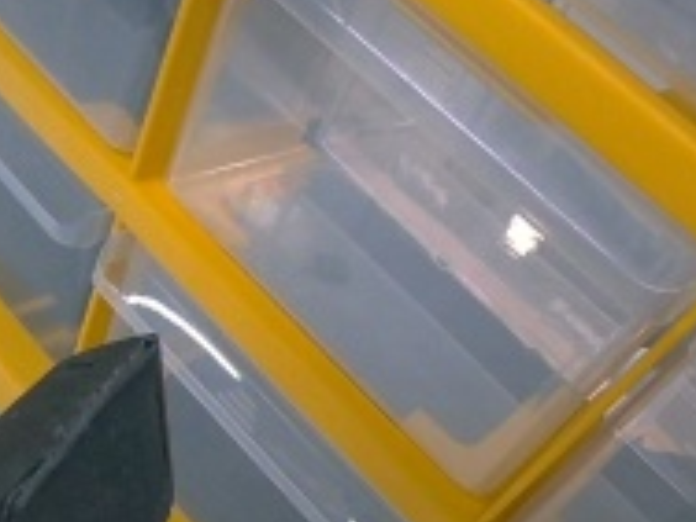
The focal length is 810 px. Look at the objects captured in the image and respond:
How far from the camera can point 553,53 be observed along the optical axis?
0.134m

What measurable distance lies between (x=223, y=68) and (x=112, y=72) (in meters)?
0.038

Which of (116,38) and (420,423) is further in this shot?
(116,38)

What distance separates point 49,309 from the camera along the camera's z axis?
0.871ft

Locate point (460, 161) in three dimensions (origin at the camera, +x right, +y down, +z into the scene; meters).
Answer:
(0.021, -0.018, 0.151)

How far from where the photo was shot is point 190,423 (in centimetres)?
23.8

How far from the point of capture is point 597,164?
0.440 feet

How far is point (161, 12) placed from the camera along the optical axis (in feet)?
0.632

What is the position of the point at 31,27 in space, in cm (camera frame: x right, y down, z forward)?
(-8.3, -6.1, 22.5)

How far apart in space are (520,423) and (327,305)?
53 millimetres

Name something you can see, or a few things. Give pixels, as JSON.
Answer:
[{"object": "clear drawers", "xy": [435, 275]}]

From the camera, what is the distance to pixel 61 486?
7.5 centimetres

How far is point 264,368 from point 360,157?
0.059 meters

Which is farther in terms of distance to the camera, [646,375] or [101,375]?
[646,375]

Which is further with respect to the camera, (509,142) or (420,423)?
(420,423)

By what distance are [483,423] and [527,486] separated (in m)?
0.016

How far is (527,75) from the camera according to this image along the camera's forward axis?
0.138 meters

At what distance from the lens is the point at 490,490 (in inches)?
6.75
